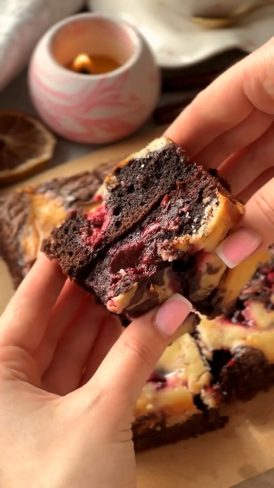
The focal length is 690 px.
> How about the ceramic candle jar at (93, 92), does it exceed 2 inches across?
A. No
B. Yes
B
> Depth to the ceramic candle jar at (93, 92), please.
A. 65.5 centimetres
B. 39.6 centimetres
B
